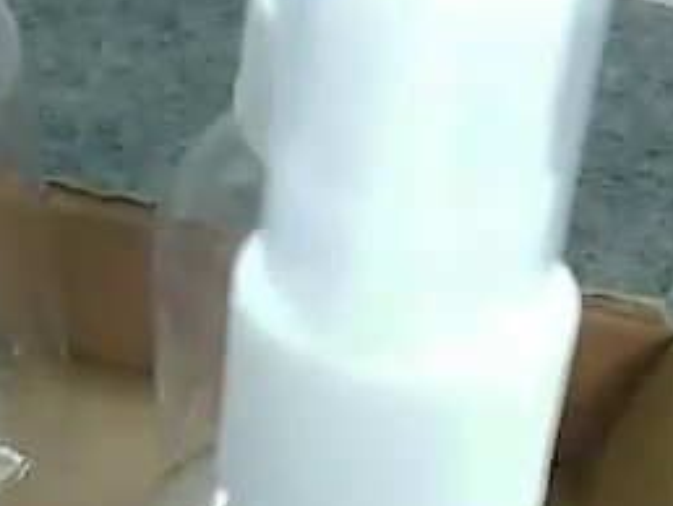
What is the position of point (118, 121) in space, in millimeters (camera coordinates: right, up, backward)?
(-50, 30, -270)

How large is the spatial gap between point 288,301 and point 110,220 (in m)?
0.13

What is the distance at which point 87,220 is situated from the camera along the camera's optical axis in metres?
0.20

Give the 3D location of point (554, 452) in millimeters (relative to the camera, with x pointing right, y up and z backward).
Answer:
(39, -36, -213)

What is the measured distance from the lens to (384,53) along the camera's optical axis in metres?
0.07

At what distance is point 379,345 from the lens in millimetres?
75

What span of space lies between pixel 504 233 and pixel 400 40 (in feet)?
0.05

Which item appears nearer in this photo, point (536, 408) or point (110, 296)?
point (536, 408)

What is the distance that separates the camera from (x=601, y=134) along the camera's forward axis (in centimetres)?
28.0

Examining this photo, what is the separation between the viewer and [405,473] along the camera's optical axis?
0.08 m

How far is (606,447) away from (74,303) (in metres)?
0.10

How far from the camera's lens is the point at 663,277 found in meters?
0.25

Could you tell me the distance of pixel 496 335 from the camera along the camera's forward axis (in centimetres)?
7.6

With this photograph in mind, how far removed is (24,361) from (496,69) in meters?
0.14

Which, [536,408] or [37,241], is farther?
[37,241]

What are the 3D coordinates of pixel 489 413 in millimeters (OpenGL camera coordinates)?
(10, -10, -77)

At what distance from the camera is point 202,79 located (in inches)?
11.08

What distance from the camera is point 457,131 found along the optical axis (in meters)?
0.07
